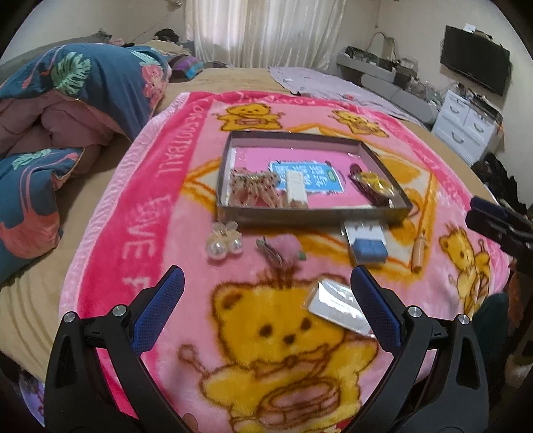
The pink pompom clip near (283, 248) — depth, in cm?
Maybe 21.1 cm.
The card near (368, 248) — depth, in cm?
Maybe 22.3 cm.
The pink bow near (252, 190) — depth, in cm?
Maybe 27.3 cm.
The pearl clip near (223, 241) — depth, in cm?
Maybe 22.9 cm.
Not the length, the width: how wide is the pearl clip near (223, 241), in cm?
I'd say 4.1 cm.
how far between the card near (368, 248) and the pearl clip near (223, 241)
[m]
0.172 m or so.
